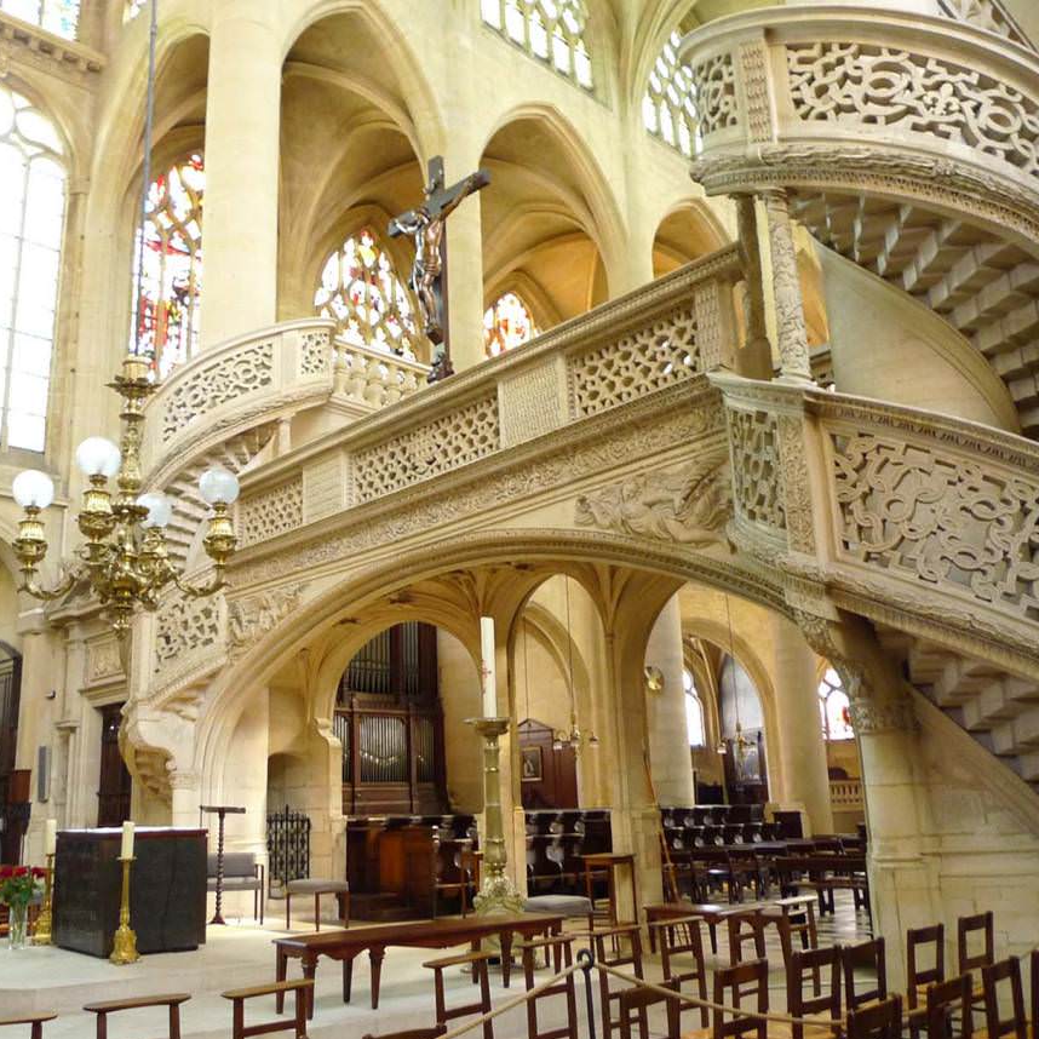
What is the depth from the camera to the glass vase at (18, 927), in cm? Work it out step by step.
Opposite edges: (19, 905), (17, 949)
Actual span parallel to the image plane: about 34.3 cm
Span in pixels = sqrt((19 - 17)^2 + (949 - 905)^2) = 44 px
Focal length: about 1090 px
Depth = focal length * actual span / span in pixels = 1090 * 34.3 / 44 = 849.7 cm
